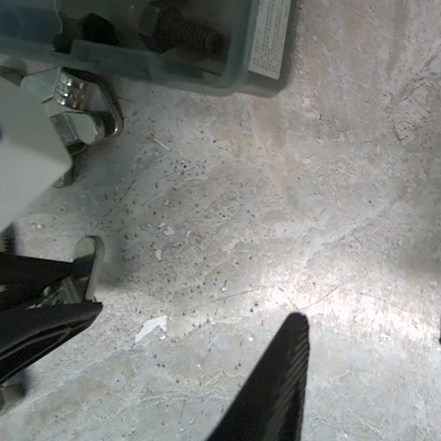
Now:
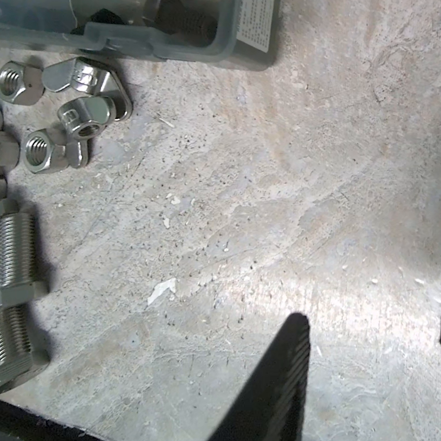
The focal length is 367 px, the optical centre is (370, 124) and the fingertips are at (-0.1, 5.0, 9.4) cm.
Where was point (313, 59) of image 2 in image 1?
[328, 86]
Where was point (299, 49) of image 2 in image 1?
[312, 74]
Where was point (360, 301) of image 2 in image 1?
[371, 356]
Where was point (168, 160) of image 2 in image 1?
[161, 186]
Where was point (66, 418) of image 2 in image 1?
out of view
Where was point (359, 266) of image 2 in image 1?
[371, 318]
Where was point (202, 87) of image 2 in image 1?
[203, 108]
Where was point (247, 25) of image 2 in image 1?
[259, 52]
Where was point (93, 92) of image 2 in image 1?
[79, 107]
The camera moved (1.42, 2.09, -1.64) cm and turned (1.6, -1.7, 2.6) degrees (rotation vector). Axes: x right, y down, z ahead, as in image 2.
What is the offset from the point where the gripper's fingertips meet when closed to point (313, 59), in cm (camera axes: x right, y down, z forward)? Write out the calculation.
Same point in image 1: (328, 86)
Lens distortion: small
Without the rotation = (328, 86) rotated by (-1.6, 1.7, -2.6) degrees = (338, 98)
Shift in y = 98 − 59 = 39 px
Pixels from centre = 98 − 124 = -26 px
Depth = (focal length × move down − pixels from centre × move ahead) / shift = (367 × 2.09 − (-26) × (-1.64)) / 39 = (767.03 − 42.64) / 39 = 724.39 / 39 = 18.6 cm
Right of the camera ≈ -2.9 cm
Down from the camera ≈ -3.1 cm
From the fingertips = (right, down, depth) − fingertips = (-2.9, -3.1, 18.6) − (-0.1, 5.0, 9.4) = (-2.8, -8.1, 9.2) cm
Between the fingers? no
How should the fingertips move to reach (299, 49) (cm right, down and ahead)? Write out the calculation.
Same point in image 1: (312, 74)
Lens distortion: small
Without the rotation = (312, 74) rotated by (-1.6, 1.7, -2.6) degrees = (321, 87)
Shift in y = 87 − 49 = 38 px
Pixels from centre = 87 − 124 = -37 px
Depth = (focal length × move down − pixels from centre × move ahead) / shift = (367 × 2.09 − (-37) × (-1.64)) / 38 = (767.03 − 60.68) / 38 = 706.35 / 38 = 18.6 cm
Right of the camera ≈ -3.6 cm
Down from the camera ≈ -3.6 cm
From the fingertips = (right, down, depth) − fingertips = (-3.6, -3.6, 18.6) − (-0.1, 5.0, 9.4) = (-3.5, -8.6, 9.2) cm
Between the fingers? no
